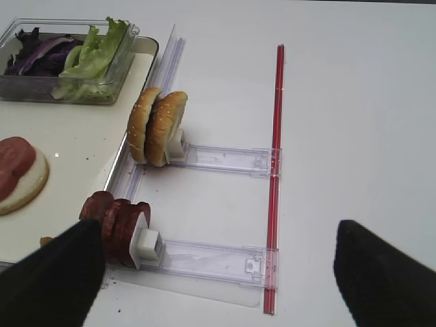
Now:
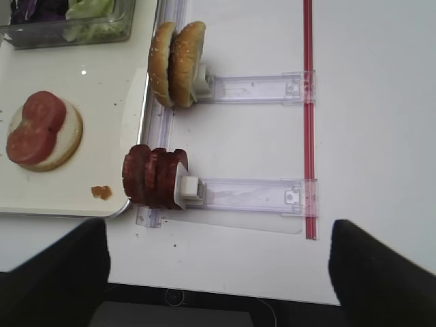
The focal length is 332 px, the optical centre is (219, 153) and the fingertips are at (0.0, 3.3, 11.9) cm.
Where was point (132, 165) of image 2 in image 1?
[92, 208]
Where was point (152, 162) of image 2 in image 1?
[114, 210]
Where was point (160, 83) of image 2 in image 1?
[137, 136]
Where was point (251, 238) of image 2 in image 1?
[205, 308]
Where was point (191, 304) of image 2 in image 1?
out of view
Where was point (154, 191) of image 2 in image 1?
[109, 241]
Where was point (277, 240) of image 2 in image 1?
[233, 313]
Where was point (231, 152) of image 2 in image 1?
[196, 215]
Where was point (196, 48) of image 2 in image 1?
[176, 111]
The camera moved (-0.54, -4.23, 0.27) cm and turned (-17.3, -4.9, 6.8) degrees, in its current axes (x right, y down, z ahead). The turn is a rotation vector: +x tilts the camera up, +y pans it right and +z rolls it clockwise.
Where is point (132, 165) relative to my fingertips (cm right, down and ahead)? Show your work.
Same point in image 1: (92, 208)
Lens distortion: small
Corrected for the turn = (92, 208) rotated by (17.3, 4.9, -6.8) degrees = (126, 120)
Parallax in y = 120 - 165 = -45 px
Pixels from centre = 120 - 153 = -33 px
Depth = (focal length · move down - pixels from centre · move ahead) / parallax = (332 · (-4.23) - (-33) · 0.27) / (-45) = (-1404.36 - (-8.91)) / (-45) = -1395.45 / (-45) = 31.0 cm
Right of the camera = (x - centre x) · depth / focal length = (132 - 219) · 31.0 / 332 = -8.1 cm
Down from the camera = (y - centre y) · depth / focal length = (165 - 153) · 31.0 / 332 = 1.1 cm
Offset = (right, down, depth) - fingertips = (-8.1, 1.1, 31.0) - (0.0, 3.3, 11.9) = (-8.1, -2.2, 19.1) cm
Between the fingers? no
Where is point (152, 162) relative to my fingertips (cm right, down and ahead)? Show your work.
Same point in image 1: (114, 210)
Lens distortion: small
Corrected for the turn = (114, 210) rotated by (17.3, 4.9, -6.8) degrees = (147, 119)
Parallax in y = 119 - 162 = -43 px
Pixels from centre = 119 - 153 = -34 px
Depth = (focal length · move down - pixels from centre · move ahead) / parallax = (332 · (-4.23) - (-34) · 0.27) / (-43) = (-1404.36 - (-9.18)) / (-43) = -1395.18 / (-43) = 32.4 cm
Right of the camera = (x - centre x) · depth / focal length = (152 - 219) · 32.4 / 332 = -6.5 cm
Down from the camera = (y - centre y) · depth / focal length = (162 - 153) · 32.4 / 332 = 0.9 cm
Offset = (right, down, depth) - fingertips = (-6.5, 0.9, 32.4) - (0.0, 3.3, 11.9) = (-6.5, -2.4, 20.5) cm
Between the fingers? no
